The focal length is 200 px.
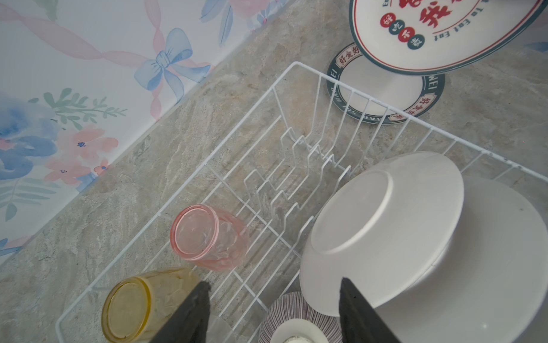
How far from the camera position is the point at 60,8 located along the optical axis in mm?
305

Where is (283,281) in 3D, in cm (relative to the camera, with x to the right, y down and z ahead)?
(1.4, 15.7, 30.2)

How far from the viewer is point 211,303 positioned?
0.308 meters

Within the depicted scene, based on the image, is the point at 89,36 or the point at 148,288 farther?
the point at 89,36

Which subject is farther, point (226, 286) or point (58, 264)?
point (58, 264)

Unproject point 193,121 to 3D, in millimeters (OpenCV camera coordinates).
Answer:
(-184, -106, 458)

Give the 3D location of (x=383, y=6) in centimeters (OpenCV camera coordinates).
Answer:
(15.6, -22.0, 29.6)

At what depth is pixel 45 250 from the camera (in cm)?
40.1

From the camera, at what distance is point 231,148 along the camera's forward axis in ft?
1.351

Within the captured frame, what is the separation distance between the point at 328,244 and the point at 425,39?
0.927 feet

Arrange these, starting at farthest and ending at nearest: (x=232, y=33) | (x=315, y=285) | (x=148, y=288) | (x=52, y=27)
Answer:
1. (x=232, y=33)
2. (x=52, y=27)
3. (x=148, y=288)
4. (x=315, y=285)

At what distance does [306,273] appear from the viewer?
0.220 m

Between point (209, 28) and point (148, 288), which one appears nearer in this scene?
point (148, 288)

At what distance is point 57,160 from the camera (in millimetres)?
399

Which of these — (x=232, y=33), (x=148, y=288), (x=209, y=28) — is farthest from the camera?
(x=232, y=33)

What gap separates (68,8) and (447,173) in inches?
21.09

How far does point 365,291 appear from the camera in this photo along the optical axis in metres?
0.150

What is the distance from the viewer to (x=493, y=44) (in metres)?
0.243

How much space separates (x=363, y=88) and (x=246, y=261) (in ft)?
1.215

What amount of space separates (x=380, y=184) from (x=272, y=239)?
19.2 cm

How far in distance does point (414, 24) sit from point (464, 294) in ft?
0.993

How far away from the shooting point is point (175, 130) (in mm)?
458

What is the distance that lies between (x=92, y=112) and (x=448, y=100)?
2.221 ft
